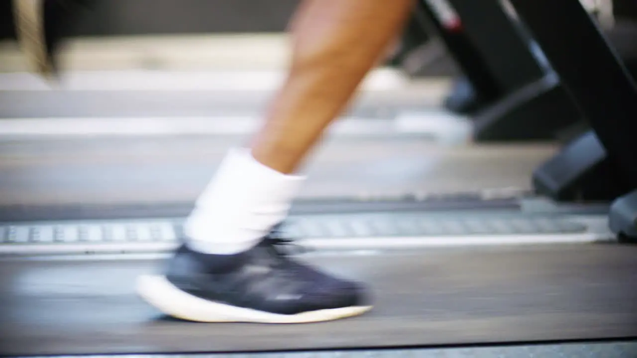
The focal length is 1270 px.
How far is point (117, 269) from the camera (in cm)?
190.4
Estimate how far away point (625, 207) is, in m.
2.124
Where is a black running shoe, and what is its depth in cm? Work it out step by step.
Pixel: (250, 288)
Opposite edges: (138, 282), (365, 294)
Size in the image = √((365 - 138)² + (294 - 282)²) = 227 px
Real size ≈ 29.3 cm
Depth = focal length × real size / size in the image = 1270 × 29.3 / 227 = 163.9 cm
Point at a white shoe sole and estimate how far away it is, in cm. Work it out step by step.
Pixel: (225, 312)
Opposite edges: (139, 294), (368, 310)
Size in the image = √((368 - 139)² + (310 - 294)²) = 230 px
Real size ≈ 29.6 cm
Depth = focal length × real size / size in the image = 1270 × 29.6 / 230 = 163.4 cm
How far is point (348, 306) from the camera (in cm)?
167.1
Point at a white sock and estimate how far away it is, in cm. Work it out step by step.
Pixel: (240, 206)
Opposite edges: (191, 248), (277, 171)
Size in the image = √((277 - 191)² + (248 - 171)²) = 115 px
Real size ≈ 14.4 cm
Depth = focal length × real size / size in the image = 1270 × 14.4 / 115 = 159.0 cm
